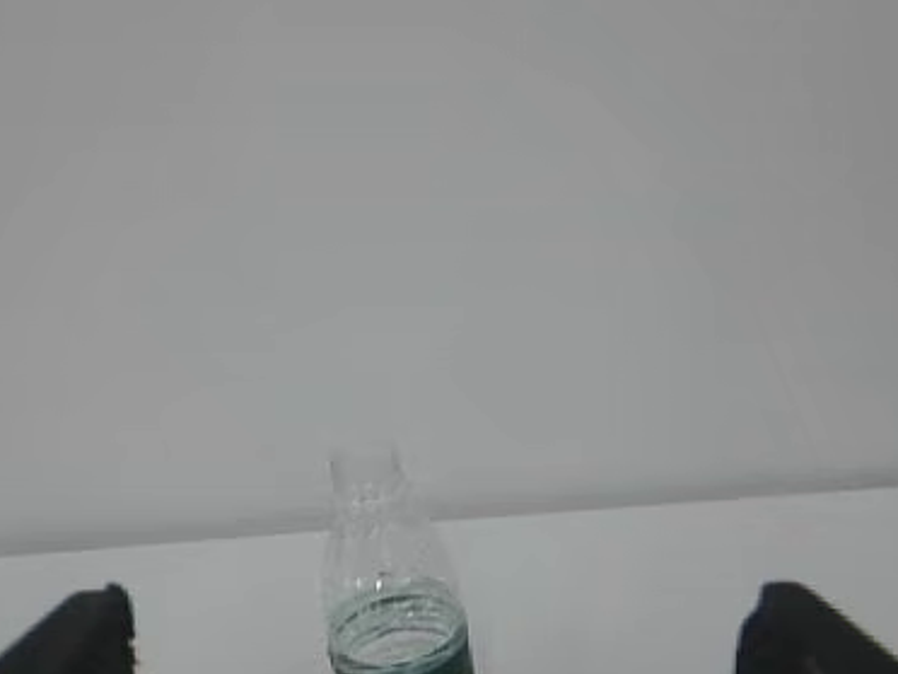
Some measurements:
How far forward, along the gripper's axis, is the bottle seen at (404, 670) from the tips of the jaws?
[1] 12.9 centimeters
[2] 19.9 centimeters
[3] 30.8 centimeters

[3]

